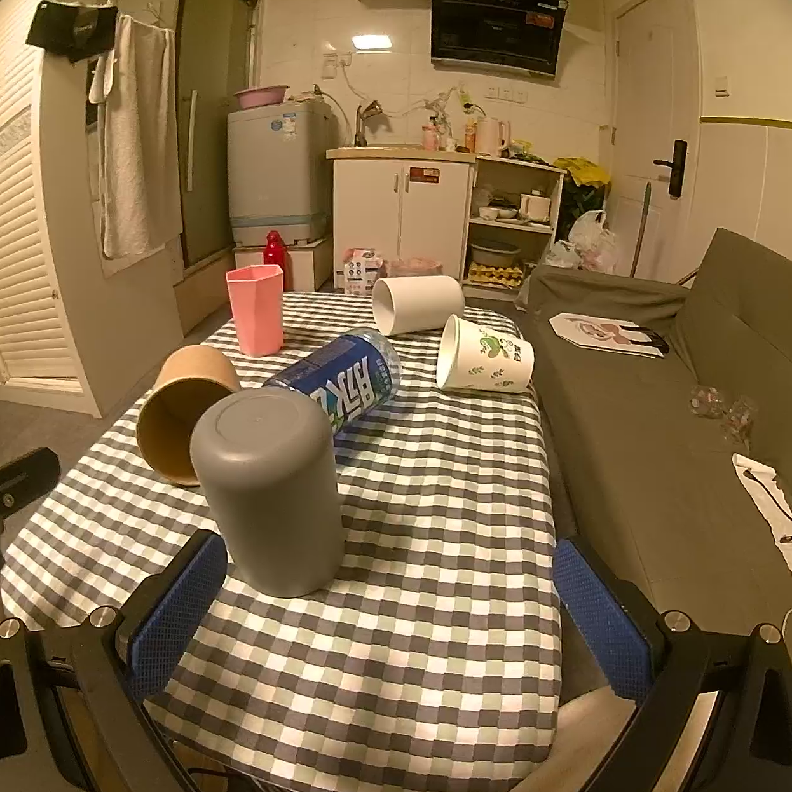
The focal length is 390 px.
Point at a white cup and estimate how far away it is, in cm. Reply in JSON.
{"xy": [417, 302], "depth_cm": 44.7}
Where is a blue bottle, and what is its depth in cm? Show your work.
Location: (344, 386)
Opposite edges: (317, 350), (359, 417)
Span in pixels = sqrt((359 - 317)**2 + (417 - 350)**2) = 79 px
True span ~ 6.3 cm
Depth = focal length * true span / span in pixels = 390 * 6.3 / 79 = 31.1 cm
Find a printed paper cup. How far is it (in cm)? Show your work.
Location: (484, 363)
Opposite edges: (482, 391), (490, 328)
Span in pixels = sqrt((490 - 482)**2 + (391 - 328)**2) = 64 px
True span ~ 6.0 cm
Depth = focal length * true span / span in pixels = 390 * 6.0 / 64 = 36.6 cm
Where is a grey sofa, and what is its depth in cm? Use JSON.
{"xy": [625, 450], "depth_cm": 62.3}
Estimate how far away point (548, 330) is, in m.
1.03
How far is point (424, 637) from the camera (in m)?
0.19
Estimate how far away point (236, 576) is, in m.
0.21
